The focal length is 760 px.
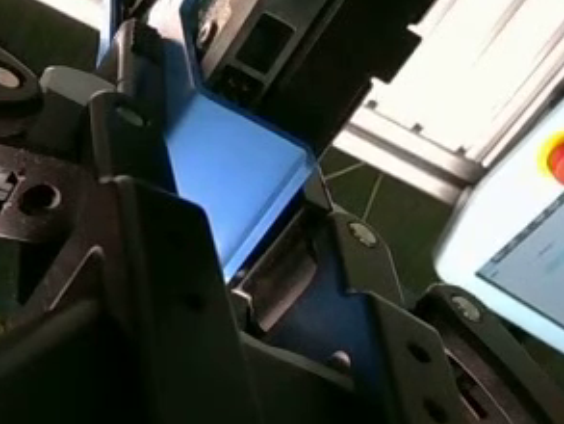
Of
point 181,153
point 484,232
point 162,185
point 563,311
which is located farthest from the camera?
point 563,311

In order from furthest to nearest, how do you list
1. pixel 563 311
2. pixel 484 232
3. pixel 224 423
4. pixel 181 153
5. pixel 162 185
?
pixel 563 311
pixel 484 232
pixel 181 153
pixel 162 185
pixel 224 423

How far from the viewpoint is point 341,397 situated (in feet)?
0.316

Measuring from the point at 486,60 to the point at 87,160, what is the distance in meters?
0.468

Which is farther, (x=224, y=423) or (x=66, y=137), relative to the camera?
(x=66, y=137)

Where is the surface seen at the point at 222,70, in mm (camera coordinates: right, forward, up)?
(-10, 127, 24)

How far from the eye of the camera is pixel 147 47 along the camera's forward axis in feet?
0.486

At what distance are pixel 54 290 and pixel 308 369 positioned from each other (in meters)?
0.033

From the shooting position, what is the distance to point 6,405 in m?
0.067

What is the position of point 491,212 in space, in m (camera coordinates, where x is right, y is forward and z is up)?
(0.143, 0.562, 0.000)

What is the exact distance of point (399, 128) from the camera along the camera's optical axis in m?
0.553

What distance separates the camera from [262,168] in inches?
5.07

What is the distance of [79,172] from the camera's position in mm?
108

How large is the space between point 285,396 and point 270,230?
0.051 m

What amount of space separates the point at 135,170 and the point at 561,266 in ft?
1.791

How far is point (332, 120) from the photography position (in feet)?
0.431

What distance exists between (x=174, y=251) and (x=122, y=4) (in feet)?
0.486

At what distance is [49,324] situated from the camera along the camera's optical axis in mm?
78

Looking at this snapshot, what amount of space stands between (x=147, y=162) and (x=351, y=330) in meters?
0.036

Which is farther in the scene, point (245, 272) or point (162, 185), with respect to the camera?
point (245, 272)

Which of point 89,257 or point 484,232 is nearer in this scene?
point 89,257

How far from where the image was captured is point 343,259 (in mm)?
121

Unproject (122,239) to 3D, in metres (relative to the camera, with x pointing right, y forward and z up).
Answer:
(-0.018, 0.086, -0.003)
